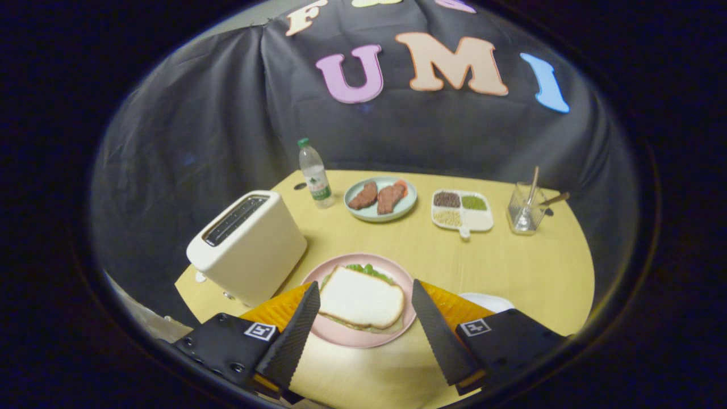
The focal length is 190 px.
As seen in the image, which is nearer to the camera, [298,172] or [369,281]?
[369,281]

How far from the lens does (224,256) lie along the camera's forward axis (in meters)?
0.22

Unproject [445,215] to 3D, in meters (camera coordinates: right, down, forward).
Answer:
(0.194, 0.011, 0.444)

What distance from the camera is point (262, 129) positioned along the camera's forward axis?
746mm

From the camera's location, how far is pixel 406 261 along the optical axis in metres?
0.38

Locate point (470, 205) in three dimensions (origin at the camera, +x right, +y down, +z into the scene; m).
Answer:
(0.280, -0.020, 0.457)

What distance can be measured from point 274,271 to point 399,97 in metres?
0.72

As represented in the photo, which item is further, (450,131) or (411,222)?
(450,131)

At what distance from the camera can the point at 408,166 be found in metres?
0.75

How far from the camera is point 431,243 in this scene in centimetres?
40.2

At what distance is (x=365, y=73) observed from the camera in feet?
1.68

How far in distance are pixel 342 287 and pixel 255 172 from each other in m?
0.83

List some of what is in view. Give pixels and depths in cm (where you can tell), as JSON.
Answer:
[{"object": "pink plate", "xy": [346, 336], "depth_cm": 23.4}, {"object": "tray", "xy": [489, 301], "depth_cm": 24.1}, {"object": "yellow counter", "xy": [528, 267]}]

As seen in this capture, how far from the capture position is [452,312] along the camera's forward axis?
86 millimetres

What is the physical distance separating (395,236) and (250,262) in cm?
32.3

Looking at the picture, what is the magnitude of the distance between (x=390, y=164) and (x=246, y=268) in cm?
69.9

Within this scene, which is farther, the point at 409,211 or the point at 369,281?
the point at 409,211

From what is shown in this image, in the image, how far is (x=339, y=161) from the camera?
2.830ft
